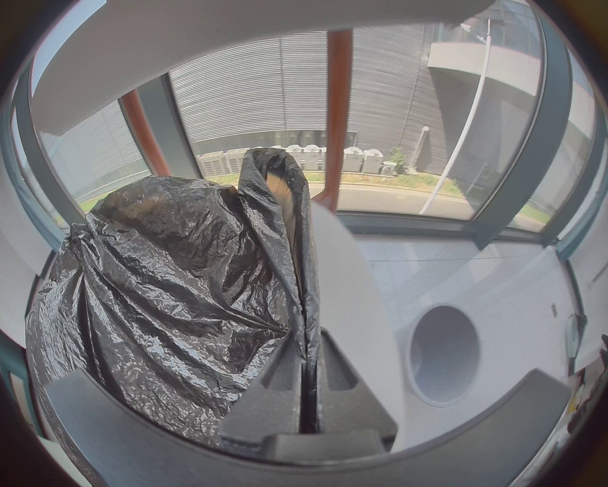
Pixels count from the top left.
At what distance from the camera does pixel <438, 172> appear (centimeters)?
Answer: roughly 54.3 cm
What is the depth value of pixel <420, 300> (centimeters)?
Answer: roughly 53.1 cm
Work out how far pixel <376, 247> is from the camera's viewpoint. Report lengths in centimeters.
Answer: roughly 67.8 cm
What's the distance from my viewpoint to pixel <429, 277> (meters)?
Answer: roughly 0.585 m
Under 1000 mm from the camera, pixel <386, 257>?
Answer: yes
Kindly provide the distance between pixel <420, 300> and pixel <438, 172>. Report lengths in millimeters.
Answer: roughly 535 mm
